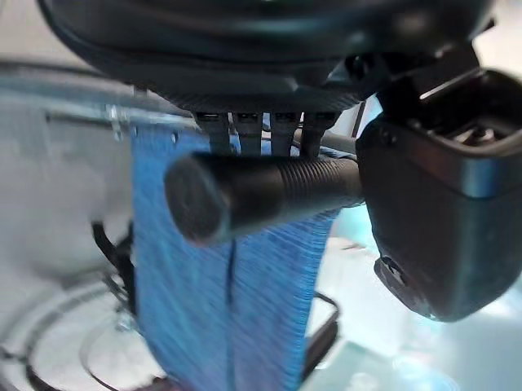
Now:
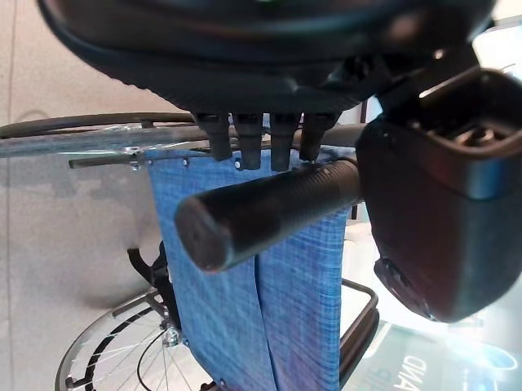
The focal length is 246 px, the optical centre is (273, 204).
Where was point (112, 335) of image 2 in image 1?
[59, 311]
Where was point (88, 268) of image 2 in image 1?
[44, 235]
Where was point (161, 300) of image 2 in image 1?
[118, 282]
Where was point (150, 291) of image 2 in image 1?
[108, 270]
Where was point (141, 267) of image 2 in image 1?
[104, 243]
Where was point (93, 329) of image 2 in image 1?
[40, 302]
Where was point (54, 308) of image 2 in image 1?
out of view
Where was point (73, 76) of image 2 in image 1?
hidden
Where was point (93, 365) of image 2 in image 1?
[33, 340]
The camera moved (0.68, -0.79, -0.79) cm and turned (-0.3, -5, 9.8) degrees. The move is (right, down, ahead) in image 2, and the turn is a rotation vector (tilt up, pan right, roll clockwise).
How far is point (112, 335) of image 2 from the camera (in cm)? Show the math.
In image 1: (59, 311)
Lens distortion: small
Without the rotation = (59, 311) rotated by (0.3, 5, -9.8) degrees = (114, 333)
Parallax in x = 114 - 112 = 2 px, too small to triangulate
Estimated depth ≈ 70.2 cm
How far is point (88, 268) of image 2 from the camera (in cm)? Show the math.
In image 1: (44, 235)
Lens distortion: small
Without the rotation = (44, 235) rotated by (0.3, 5, -9.8) degrees = (89, 266)
Parallax in y = 266 - 268 = -2 px, too small to triangulate
Estimated depth ≈ 66.4 cm
